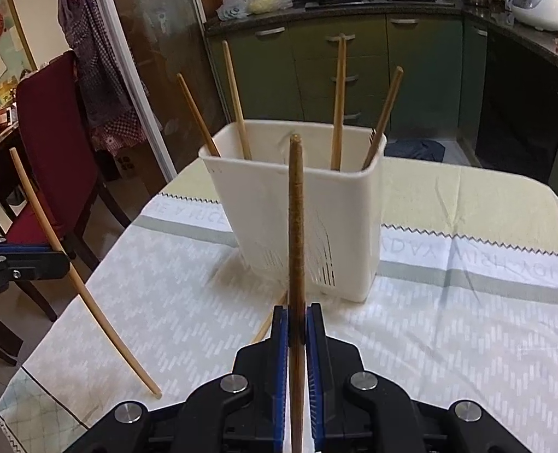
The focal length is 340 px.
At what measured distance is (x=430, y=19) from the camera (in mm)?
1265

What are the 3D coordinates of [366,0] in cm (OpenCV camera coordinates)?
(43.0, -114.6, 137.7)

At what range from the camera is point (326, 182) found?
22.1 centimetres

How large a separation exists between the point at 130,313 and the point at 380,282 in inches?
11.22

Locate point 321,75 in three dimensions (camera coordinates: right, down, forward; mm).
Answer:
(209, -763, 1567)

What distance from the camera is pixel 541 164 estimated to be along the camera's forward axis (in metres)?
0.854

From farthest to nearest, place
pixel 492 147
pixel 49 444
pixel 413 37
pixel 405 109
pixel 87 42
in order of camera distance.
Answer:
pixel 405 109 → pixel 413 37 → pixel 492 147 → pixel 87 42 → pixel 49 444

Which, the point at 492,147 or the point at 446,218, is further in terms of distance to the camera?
the point at 492,147

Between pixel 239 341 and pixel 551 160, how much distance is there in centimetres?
105.8

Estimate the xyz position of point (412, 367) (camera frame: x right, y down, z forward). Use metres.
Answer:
(0.114, 0.121, 0.256)

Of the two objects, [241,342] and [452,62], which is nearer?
[241,342]

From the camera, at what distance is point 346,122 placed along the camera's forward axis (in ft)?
5.724

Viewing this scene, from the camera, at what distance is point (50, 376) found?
309 millimetres

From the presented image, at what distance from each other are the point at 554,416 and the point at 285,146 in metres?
0.344

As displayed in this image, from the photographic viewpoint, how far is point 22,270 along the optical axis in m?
0.157

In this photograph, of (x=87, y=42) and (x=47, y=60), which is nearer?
(x=87, y=42)

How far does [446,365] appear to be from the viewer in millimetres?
249

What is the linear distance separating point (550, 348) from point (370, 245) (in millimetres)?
209

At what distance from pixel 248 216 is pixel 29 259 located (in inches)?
7.19

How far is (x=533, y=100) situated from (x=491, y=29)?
405mm

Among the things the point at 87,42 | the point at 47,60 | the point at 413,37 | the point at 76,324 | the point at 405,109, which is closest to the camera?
the point at 76,324

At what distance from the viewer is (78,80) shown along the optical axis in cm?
105.7

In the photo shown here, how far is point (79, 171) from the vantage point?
45.09 inches
